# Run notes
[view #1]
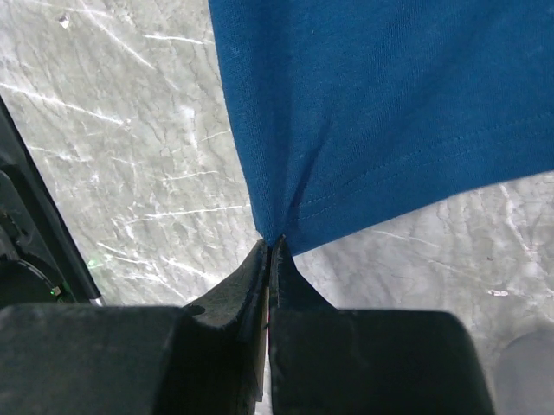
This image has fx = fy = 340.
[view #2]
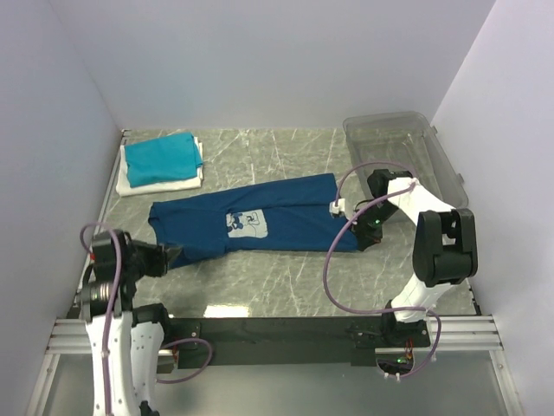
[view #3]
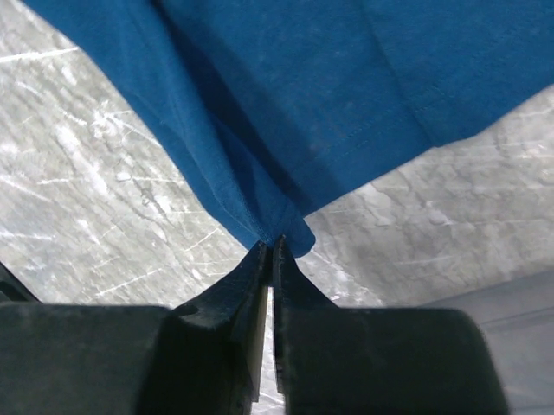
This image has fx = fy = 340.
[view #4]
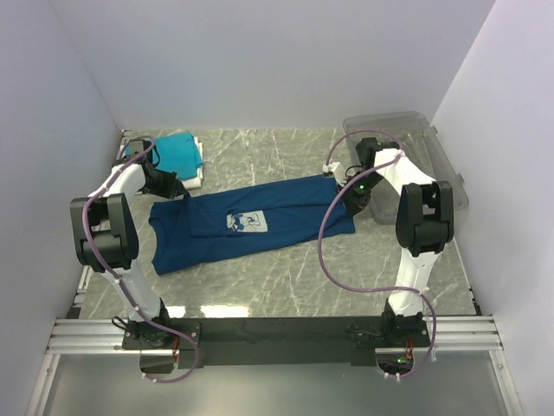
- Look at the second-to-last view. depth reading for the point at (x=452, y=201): 0.162m
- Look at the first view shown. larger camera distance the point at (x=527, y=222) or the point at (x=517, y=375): The point at (x=517, y=375)
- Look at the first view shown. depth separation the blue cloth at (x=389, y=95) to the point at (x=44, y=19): 0.034m
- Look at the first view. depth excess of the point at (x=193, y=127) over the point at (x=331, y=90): 0.029m
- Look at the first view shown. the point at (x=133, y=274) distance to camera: 0.251m
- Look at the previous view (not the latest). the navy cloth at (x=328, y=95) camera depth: 0.151m
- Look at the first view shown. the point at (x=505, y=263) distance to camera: 0.163m
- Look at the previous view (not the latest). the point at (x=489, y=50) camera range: 0.126m
